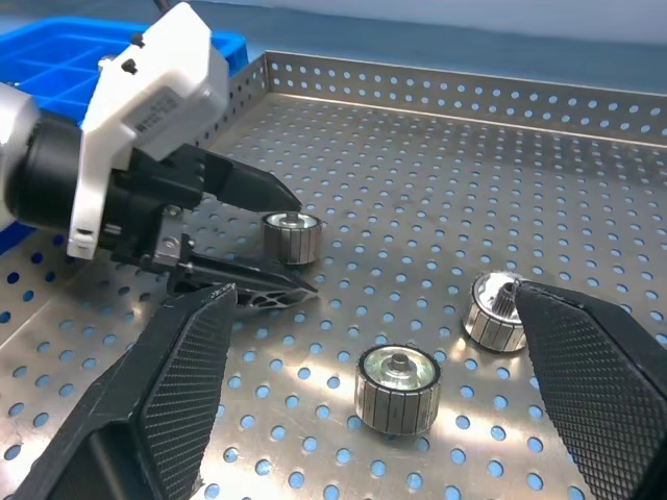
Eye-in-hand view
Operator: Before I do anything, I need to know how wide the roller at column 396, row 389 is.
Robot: 4 centimetres
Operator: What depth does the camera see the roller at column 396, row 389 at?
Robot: 18 centimetres
